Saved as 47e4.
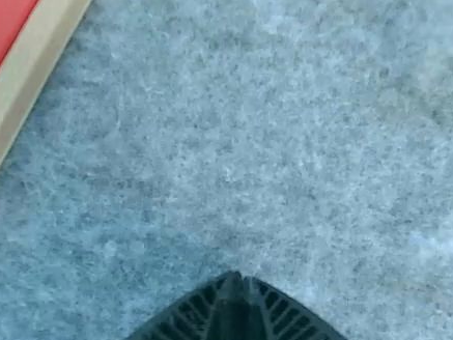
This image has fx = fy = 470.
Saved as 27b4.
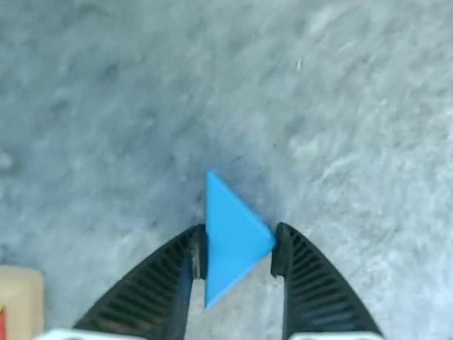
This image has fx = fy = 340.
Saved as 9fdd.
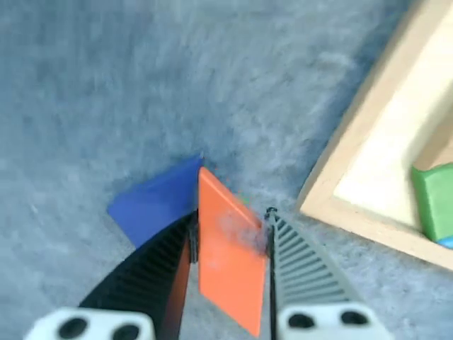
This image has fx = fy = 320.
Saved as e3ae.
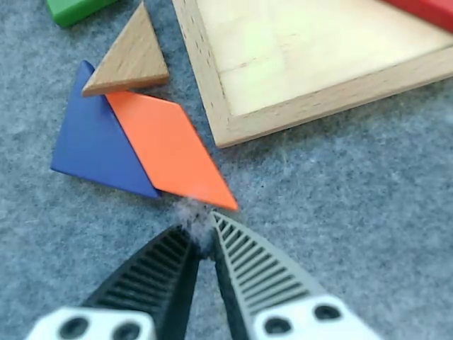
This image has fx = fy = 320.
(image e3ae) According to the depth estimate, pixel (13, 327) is 14 centimetres from the camera.
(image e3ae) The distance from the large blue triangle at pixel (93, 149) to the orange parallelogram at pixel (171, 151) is 3 centimetres.
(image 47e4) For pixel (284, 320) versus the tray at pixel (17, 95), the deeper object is the tray at pixel (17, 95).
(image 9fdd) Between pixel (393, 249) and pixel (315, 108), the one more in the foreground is pixel (315, 108).
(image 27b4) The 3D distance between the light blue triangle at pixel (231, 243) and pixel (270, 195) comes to 3 centimetres.
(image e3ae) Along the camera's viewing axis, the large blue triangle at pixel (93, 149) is 13 centimetres out.
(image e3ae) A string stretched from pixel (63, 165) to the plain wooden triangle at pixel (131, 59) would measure 5 centimetres.
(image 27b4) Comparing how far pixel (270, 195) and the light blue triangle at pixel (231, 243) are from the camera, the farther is pixel (270, 195).
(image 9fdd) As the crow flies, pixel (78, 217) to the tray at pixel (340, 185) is 12 centimetres.
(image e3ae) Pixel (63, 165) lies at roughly 13 centimetres from the camera.
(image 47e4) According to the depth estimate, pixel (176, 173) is 15 centimetres from the camera.
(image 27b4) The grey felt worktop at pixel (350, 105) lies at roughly 13 centimetres from the camera.
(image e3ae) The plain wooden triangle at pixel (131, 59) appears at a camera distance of 13 centimetres.
